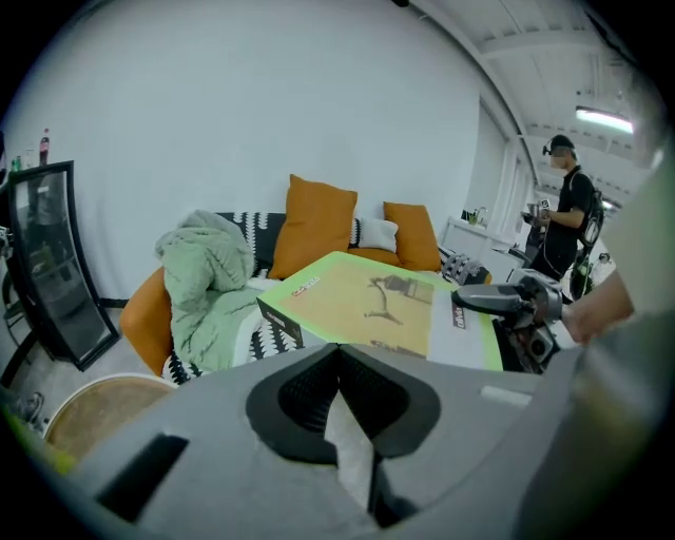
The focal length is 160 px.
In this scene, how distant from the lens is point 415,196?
1.091m

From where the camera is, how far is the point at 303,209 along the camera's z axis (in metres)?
0.693

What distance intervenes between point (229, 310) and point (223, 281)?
12.0 cm

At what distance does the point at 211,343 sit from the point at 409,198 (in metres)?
1.370

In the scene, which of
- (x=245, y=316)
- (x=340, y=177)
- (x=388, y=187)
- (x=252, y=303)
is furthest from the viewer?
(x=388, y=187)

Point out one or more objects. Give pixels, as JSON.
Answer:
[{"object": "book", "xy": [379, 307]}, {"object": "person", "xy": [570, 216]}]

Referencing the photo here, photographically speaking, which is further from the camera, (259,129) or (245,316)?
(259,129)

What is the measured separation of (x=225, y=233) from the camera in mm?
532

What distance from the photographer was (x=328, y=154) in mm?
773

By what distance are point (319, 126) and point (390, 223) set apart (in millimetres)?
695

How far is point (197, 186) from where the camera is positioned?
60.2 cm

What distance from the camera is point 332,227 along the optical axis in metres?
0.724

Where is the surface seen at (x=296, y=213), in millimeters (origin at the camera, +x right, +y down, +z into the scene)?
(-183, -252, 695)

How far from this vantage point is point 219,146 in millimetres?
562

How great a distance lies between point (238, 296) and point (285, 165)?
26.99 inches

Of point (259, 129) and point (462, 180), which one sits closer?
point (259, 129)

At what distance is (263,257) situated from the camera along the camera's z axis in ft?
2.585

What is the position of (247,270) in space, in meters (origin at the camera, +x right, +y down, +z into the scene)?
(-0.372, 0.009, 0.609)
